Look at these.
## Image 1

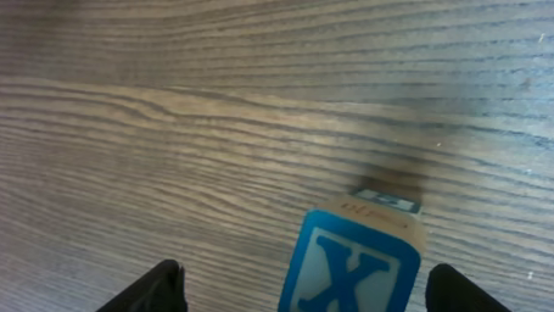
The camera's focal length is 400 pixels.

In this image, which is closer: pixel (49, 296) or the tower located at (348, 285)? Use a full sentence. Depth-wise, of pixel (49, 296) and the tower located at (348, 285), the nearer is the tower located at (348, 285).
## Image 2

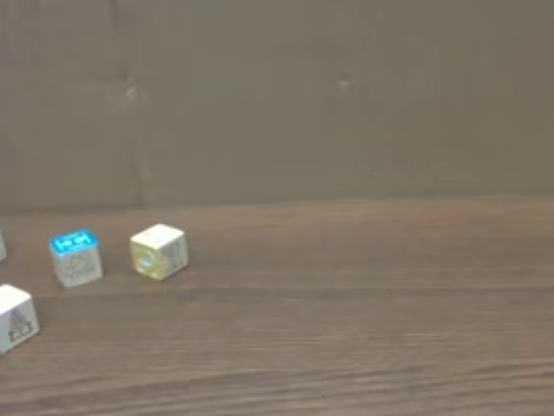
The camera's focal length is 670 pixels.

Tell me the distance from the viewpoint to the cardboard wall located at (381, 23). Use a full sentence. From where the picture was taken, the cardboard wall located at (381, 23) is about 22.2 inches away.
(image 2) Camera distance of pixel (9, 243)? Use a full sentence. From the lens, pixel (9, 243) is about 23.6 inches away.
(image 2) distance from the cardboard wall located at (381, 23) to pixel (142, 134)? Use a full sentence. The 3D distance between the cardboard wall located at (381, 23) and pixel (142, 134) comes to 9.3 inches.
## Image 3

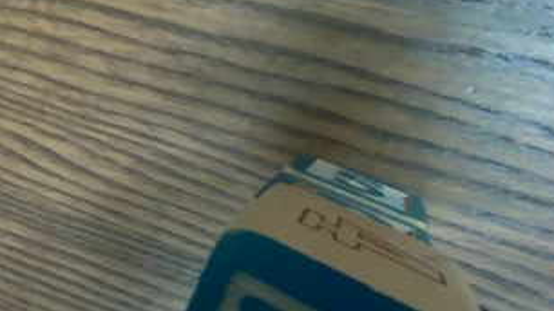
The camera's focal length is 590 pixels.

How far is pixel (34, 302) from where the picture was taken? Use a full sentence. The z-distance from the camera to pixel (34, 302) is 6.6 inches.
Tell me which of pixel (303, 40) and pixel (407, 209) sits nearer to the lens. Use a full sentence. Of pixel (407, 209) and pixel (303, 40), the one nearer the lens is pixel (407, 209).
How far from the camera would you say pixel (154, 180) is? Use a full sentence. Seen from the camera, pixel (154, 180) lies at a depth of 6.2 inches.
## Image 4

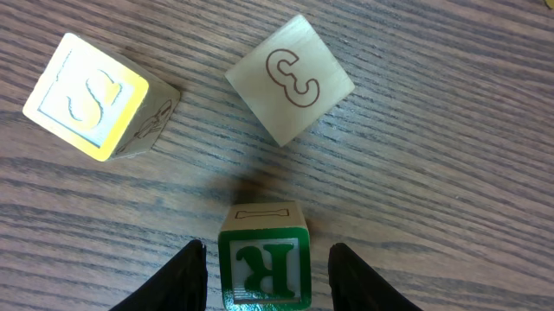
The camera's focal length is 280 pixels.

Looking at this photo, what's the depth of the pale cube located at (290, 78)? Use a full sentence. Looking through the camera, the pale cube located at (290, 78) is about 3.4 inches away.
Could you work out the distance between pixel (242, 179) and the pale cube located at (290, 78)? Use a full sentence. The straight-line distance between pixel (242, 179) and the pale cube located at (290, 78) is 2.0 inches.
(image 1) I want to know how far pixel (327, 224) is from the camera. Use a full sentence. The estimated depth of pixel (327, 224) from the camera is 3.7 inches.
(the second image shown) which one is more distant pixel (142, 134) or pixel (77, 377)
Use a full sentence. Of the pair pixel (142, 134) and pixel (77, 377), the one farther out is pixel (142, 134).
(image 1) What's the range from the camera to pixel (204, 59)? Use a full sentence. Pixel (204, 59) lies at roughly 8.5 inches from the camera.
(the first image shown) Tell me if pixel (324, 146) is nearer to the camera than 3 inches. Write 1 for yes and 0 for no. 0
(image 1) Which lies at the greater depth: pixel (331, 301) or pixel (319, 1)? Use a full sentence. Given pixel (331, 301) and pixel (319, 1), the farther one from the lens is pixel (319, 1).
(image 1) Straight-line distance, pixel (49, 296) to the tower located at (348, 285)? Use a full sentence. The segment joining pixel (49, 296) and the tower located at (348, 285) has a length of 9.4 inches.
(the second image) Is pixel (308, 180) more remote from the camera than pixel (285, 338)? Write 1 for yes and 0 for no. 1
